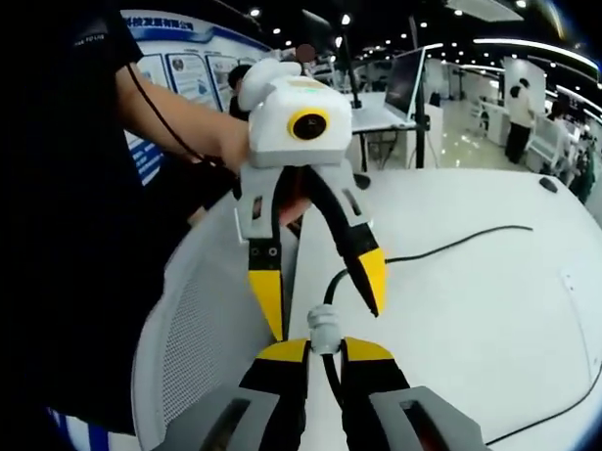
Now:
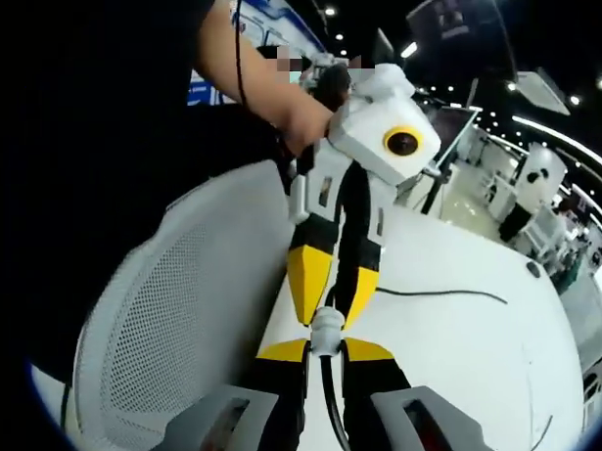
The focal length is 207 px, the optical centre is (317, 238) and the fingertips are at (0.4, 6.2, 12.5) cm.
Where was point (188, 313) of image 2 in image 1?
[216, 343]
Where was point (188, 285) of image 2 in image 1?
[208, 320]
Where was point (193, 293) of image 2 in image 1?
[216, 324]
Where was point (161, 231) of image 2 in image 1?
[167, 288]
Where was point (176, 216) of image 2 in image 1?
[176, 270]
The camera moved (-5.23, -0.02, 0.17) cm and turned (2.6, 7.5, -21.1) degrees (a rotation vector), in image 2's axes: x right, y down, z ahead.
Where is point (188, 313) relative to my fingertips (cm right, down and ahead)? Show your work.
In image 1: (216, 343)
Lens distortion: too large to triangulate
Depth by eye ≈ 18.7 cm
Right of the camera ≈ -14.3 cm
Down from the camera ≈ 8.3 cm
From the fingertips = (right, down, depth) − fingertips = (-14.3, 8.3, 18.7) − (0.4, 6.2, 12.5) = (-14.7, 2.1, 6.2) cm
Between the fingers? no
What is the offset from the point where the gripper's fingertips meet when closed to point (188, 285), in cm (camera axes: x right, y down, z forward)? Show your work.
In image 1: (208, 320)
Lens distortion: too large to triangulate
Depth by eye ≈ 19.6 cm
Right of the camera ≈ -14.5 cm
Down from the camera ≈ 5.2 cm
From the fingertips = (right, down, depth) − fingertips = (-14.5, 5.2, 19.6) − (0.4, 6.2, 12.5) = (-14.9, -1.0, 7.1) cm
Between the fingers? no
